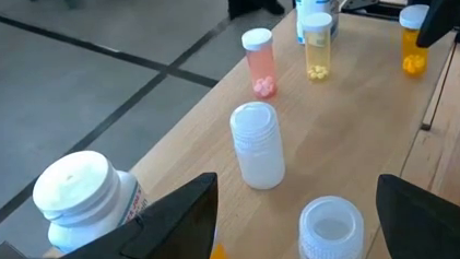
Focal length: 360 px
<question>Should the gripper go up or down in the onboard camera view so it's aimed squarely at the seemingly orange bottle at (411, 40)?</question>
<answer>Go up to aim at the seemingly orange bottle at (411, 40).</answer>
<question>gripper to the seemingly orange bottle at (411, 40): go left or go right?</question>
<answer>That's right.</answer>
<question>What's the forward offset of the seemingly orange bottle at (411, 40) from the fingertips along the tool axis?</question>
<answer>Approximately 24.0 cm.</answer>
